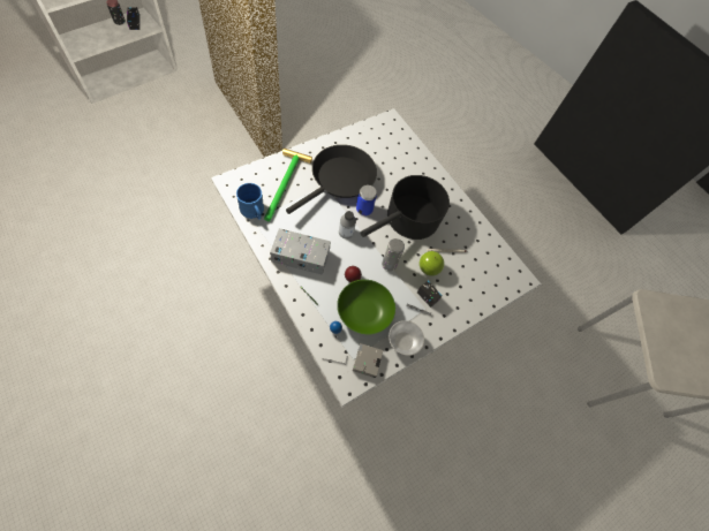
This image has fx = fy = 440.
**Question:** In terms of distance to the camera, which is greater: the pan seen at x=340, y=173 or the box seen at x=429, y=294? Format: JSON
**Answer:** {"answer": "pan"}

**Question:** Verify: point x=261, y=198 has smaller depth from the camera than point x=634, y=344. Format: JSON
**Answer:** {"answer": true}

**Question:** Depth estimate for the bowl seen at x=366, y=306, please. [centimeters] Format: JSON
**Answer:** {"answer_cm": 142}

**Question:** does point x=7, y=245 sit closer to the lens than point x=507, y=251 does
Format: JSON
**Answer:** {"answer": false}

**Question:** Taking depth into account, what's the distance between the box seen at x=429, y=294 and the bowl seen at x=366, y=306? [centimeters] Format: JSON
**Answer:** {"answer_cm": 21}

**Question:** Looking at this photo, what's the depth of the mug seen at x=249, y=196? [centimeters] Format: JSON
**Answer:** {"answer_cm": 155}

**Question:** the depth at point x=225, y=22? [centimeters] Format: JSON
**Answer:** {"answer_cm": 212}

